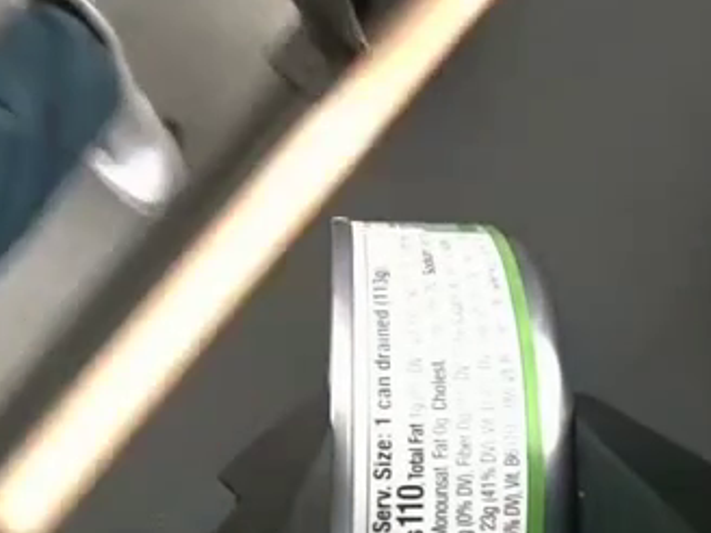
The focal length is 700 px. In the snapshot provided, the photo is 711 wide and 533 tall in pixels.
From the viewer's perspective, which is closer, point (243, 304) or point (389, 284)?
point (389, 284)

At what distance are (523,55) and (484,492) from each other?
165 mm

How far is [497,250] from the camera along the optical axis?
0.106 metres

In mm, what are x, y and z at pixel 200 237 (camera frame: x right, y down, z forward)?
(-48, -9, 222)

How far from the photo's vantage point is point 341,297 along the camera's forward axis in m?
0.097

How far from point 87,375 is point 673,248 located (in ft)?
0.600

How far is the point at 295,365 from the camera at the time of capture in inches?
8.40

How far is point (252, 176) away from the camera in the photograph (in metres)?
0.223

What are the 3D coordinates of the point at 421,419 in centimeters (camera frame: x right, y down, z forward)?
(0.8, 1.9, 8.6)

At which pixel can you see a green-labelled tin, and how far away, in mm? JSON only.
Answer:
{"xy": [434, 425], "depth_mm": 86}

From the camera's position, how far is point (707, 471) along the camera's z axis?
0.075 metres

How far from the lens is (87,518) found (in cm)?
21.7

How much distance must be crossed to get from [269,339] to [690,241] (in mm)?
129

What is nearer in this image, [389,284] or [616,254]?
[389,284]

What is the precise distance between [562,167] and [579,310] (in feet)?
0.142

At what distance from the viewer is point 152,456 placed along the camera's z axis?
0.217m

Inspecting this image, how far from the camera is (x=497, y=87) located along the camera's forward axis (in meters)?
0.216

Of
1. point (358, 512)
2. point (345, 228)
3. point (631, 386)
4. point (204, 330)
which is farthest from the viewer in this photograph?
point (204, 330)
